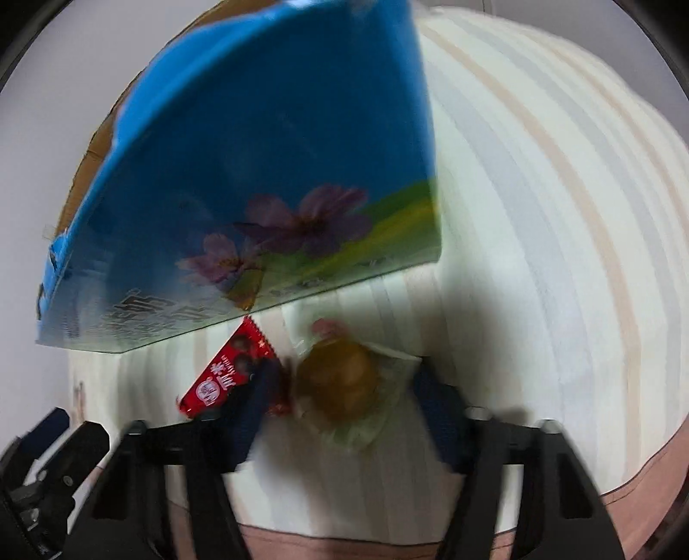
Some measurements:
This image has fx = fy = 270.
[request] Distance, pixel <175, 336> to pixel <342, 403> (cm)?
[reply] 13.7 cm
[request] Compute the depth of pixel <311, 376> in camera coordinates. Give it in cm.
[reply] 10.8 cm
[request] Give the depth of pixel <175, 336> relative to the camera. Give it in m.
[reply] 0.162 m
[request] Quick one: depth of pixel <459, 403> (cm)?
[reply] 8.0 cm
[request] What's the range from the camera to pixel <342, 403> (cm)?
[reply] 10.4 cm
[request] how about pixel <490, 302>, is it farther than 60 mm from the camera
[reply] Yes
